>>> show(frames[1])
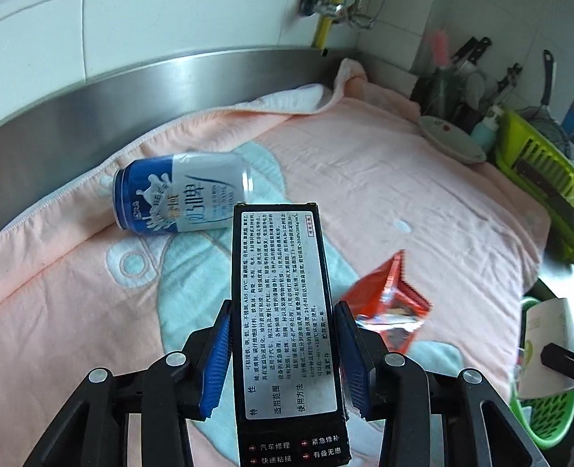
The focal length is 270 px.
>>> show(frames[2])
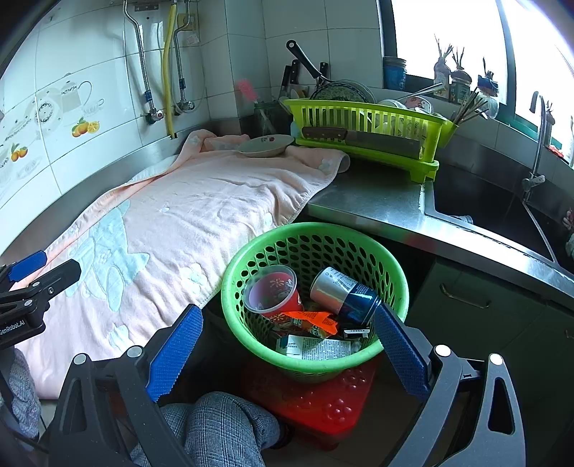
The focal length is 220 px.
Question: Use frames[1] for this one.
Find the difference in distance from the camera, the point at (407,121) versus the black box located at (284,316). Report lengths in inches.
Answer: 16.8

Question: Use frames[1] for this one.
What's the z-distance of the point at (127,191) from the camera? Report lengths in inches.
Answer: 7.0

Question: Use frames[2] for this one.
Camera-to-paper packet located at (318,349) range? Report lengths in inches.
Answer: 11.7

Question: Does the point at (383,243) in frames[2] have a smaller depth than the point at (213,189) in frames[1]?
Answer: no

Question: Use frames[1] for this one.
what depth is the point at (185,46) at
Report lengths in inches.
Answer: 10.6

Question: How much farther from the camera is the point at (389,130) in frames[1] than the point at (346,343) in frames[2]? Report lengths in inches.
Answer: 6.6

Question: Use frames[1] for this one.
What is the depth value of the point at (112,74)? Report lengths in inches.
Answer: 8.1

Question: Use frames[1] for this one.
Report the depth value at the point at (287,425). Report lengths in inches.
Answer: 3.2

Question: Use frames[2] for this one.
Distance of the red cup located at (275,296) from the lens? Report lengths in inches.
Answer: 14.4

